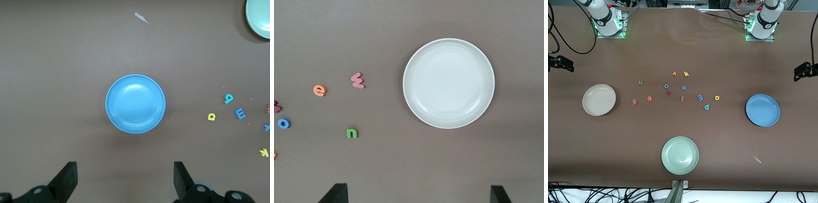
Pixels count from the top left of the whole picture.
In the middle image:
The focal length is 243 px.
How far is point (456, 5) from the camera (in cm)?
50.2
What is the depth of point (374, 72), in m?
0.54
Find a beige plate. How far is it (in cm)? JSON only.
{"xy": [448, 82], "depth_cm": 54.2}
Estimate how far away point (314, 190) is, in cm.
63.1
